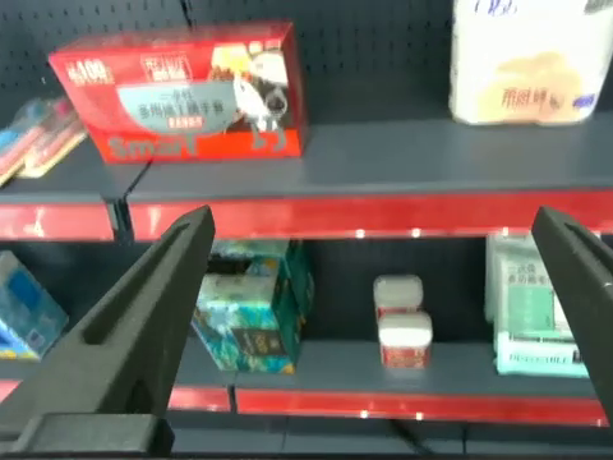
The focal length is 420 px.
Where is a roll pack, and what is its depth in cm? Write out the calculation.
Pixel: (537, 64)
Opposite edges: (451, 62), (611, 62)
Apparent size = 611 − 451 = 160 px
Real size ≈ 15.7 cm
Depth = focal length × real size ÷ apparent size = 420 × 15.7 ÷ 160 = 41.2 cm
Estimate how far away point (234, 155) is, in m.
0.485
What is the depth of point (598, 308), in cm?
9.3
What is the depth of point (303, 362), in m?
0.779
